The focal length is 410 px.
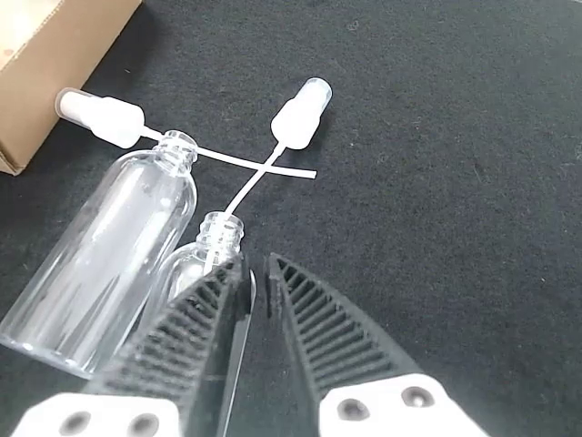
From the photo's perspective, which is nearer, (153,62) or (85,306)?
(85,306)

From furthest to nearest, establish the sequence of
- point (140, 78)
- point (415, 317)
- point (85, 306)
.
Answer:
point (140, 78)
point (415, 317)
point (85, 306)

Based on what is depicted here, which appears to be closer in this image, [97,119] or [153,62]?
[97,119]

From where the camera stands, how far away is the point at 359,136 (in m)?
0.242

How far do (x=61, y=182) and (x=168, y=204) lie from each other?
7.0 cm

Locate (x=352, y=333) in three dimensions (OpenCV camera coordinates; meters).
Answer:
(0.016, 0.029, 0.099)

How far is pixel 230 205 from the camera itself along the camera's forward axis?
8.30 inches

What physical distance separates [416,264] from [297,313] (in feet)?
0.381

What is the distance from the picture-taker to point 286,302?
11.2cm

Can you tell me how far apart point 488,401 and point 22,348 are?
18.9 centimetres

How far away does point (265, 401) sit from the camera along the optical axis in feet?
0.558

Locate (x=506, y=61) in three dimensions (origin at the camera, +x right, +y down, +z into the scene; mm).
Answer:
(152, -104, 283)

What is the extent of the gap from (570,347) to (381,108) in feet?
0.523

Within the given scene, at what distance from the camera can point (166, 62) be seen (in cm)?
25.8

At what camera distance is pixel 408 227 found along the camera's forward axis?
216 mm

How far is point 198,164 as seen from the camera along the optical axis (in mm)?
223

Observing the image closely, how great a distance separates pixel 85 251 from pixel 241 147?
0.101 m

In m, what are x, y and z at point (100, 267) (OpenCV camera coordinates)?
(-0.074, 0.021, 0.166)

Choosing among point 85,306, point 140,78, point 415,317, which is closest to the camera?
point 85,306

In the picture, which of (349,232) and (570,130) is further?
(570,130)

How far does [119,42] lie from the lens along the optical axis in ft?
0.863

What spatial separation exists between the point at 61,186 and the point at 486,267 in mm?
219

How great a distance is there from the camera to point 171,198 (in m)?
0.183
